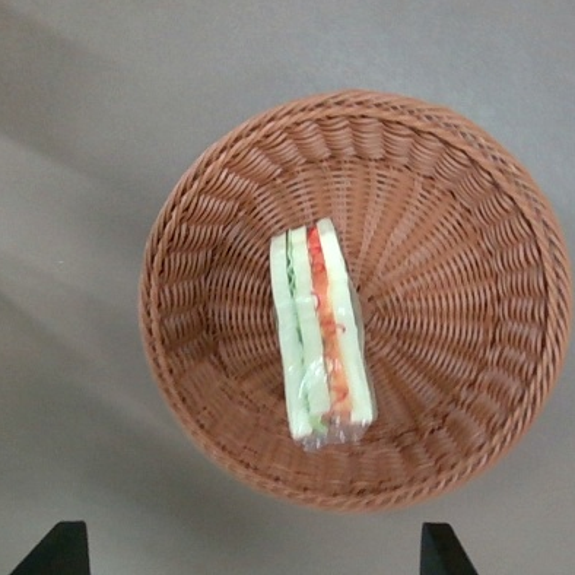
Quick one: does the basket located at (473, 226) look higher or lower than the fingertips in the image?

higher

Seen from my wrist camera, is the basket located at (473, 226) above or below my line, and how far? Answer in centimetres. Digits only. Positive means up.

9.8

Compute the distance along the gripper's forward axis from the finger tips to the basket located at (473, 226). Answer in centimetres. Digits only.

26.0

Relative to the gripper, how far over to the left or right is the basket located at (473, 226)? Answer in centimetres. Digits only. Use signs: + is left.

-13.7

